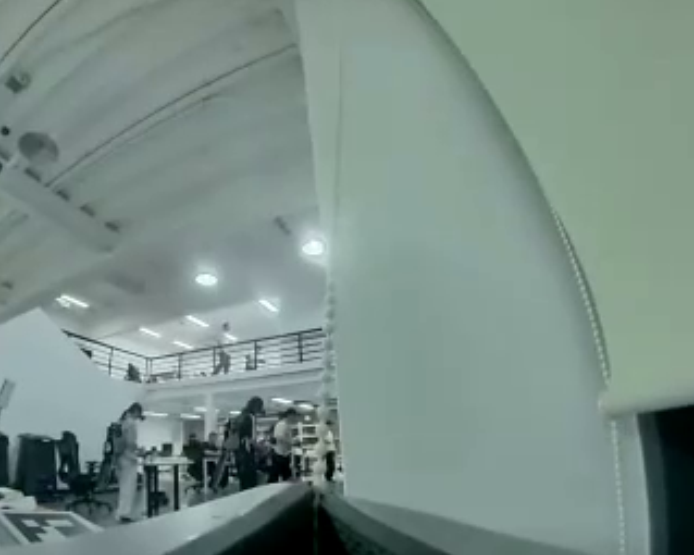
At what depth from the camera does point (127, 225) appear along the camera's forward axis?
2.011m

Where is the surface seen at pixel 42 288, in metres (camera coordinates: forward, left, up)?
(2.097, 2.516, 0.002)

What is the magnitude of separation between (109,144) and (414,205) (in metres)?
1.826

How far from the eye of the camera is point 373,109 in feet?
1.299

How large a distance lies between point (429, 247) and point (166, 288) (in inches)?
143.58

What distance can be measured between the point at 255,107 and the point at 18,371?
419.6 centimetres

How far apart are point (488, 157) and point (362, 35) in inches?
12.76

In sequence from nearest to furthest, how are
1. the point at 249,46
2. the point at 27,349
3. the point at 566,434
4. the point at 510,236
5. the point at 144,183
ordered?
the point at 566,434 → the point at 510,236 → the point at 249,46 → the point at 144,183 → the point at 27,349

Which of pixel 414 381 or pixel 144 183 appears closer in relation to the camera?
pixel 414 381

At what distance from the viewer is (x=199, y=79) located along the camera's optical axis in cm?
128.2

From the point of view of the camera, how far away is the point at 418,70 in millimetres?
406

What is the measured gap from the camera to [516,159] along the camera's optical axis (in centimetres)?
31.3

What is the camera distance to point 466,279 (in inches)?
11.00

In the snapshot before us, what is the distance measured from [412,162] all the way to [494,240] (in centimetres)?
12.3

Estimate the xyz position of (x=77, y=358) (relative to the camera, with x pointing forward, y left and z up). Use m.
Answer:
(3.529, 3.662, -0.987)

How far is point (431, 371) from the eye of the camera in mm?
254

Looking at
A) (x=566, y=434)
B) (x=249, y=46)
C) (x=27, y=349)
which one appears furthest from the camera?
(x=27, y=349)

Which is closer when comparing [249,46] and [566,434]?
[566,434]

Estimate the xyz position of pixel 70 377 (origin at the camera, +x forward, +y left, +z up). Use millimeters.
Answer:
(3369, 3680, -1225)

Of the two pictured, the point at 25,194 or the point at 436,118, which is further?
the point at 25,194

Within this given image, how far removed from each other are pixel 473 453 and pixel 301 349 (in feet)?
12.114

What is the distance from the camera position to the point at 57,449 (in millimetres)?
2962

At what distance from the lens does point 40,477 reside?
2.621 m
